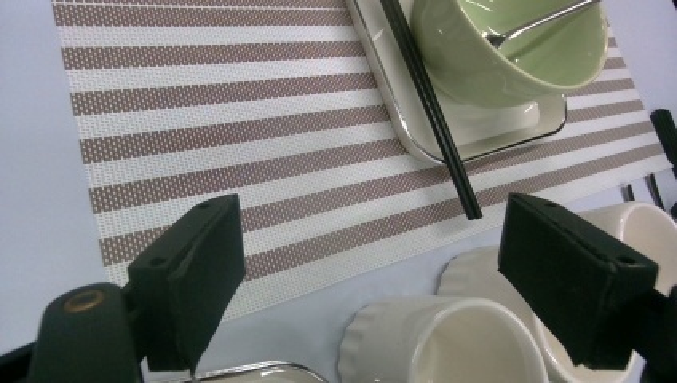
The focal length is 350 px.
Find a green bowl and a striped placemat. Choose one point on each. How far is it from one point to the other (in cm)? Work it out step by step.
Green bowl: at (546, 63), depth ≈ 23.0 cm
Striped placemat: at (227, 98), depth ≈ 18.0 cm
Difference in the image plane ≈ 20.0 cm
Depth difference = 23.0 - 18.0 = 5.0 cm
Distance = sqrt(difference in the image plane^2 + depth difference^2) = sqrt(20.0^2 + 5.0^2) = 20.6 cm
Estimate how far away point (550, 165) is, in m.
0.26
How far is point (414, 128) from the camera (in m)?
0.21
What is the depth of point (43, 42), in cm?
15.5
